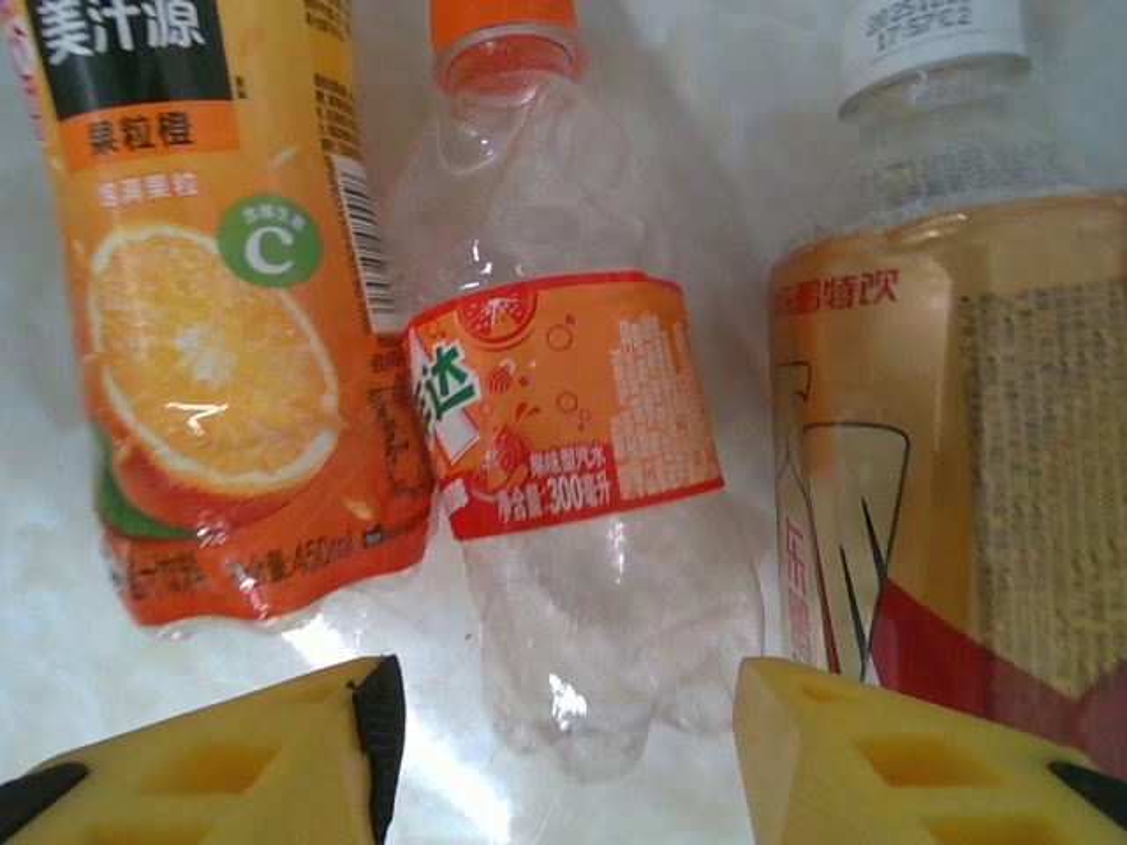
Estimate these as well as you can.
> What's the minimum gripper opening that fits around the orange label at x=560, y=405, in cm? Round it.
5
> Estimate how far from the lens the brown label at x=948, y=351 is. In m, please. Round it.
0.11
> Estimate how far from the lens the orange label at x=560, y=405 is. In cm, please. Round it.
11
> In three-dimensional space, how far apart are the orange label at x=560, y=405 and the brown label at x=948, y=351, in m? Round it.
0.06
